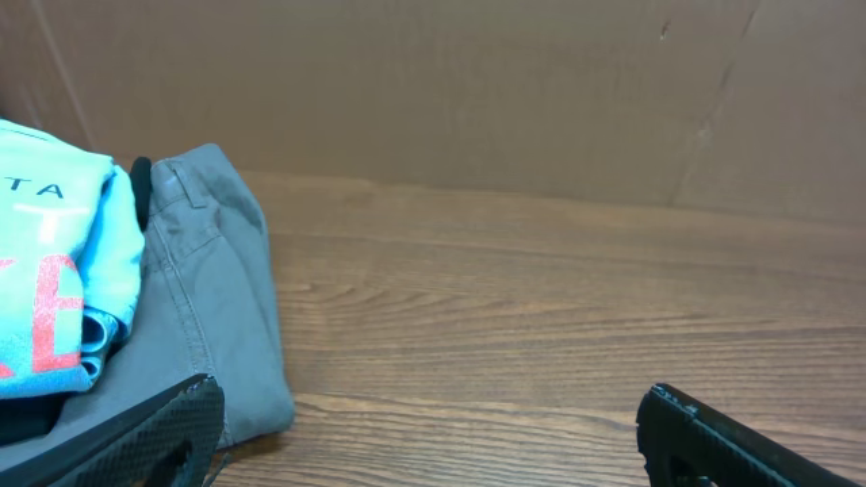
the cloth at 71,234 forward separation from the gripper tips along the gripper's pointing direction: 13.0 centimetres
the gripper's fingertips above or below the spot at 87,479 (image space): Above
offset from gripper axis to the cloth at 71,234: Left: 18.5 centimetres / down: 2.1 centimetres
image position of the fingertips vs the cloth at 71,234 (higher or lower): Lower
